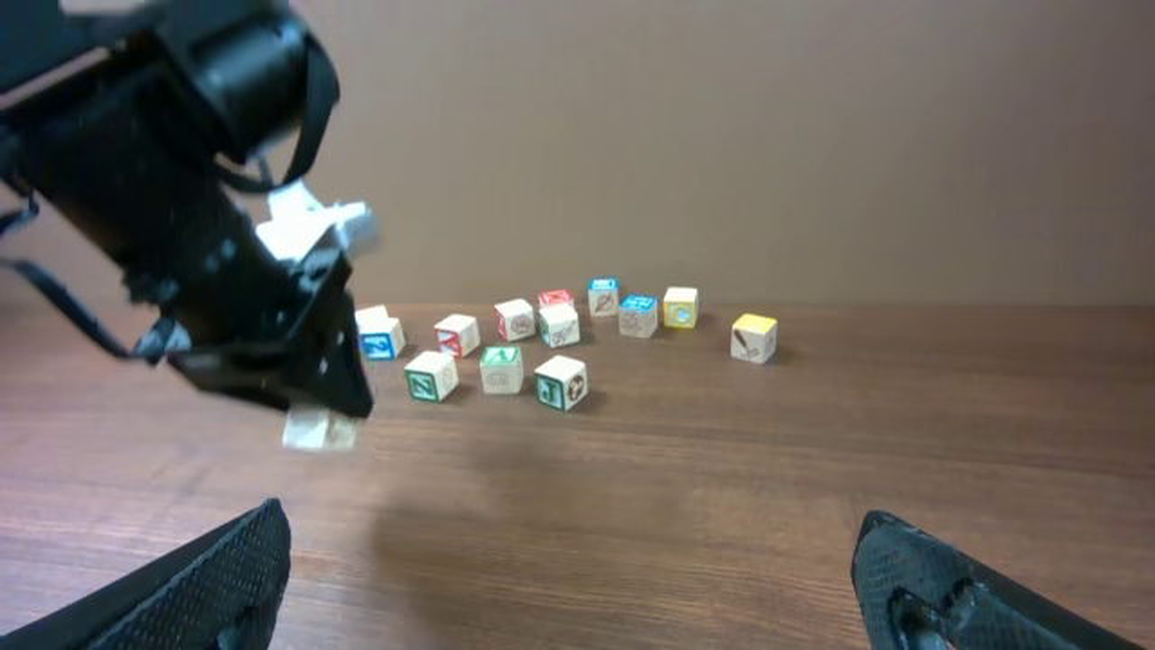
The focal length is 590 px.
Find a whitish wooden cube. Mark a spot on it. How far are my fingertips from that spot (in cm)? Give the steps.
Where the fingertips would meet: at (570, 538), depth: about 9.5 cm
Whitish wooden cube: at (563, 378), depth: about 45.4 cm
Ahead = object depth - fingertip depth = 45.4 - 9.5 = 35.9 cm
Right of the fingertips: about -0.6 cm
Down from the fingertips: about 0.8 cm
Total distance = sqrt(ahead^2 + right^2 + down^2) = sqrt(35.9^2 + (-0.6)^2 + 0.8^2) = 35.9 cm
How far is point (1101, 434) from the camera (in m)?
0.384
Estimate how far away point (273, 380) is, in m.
0.281
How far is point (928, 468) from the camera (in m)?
0.370
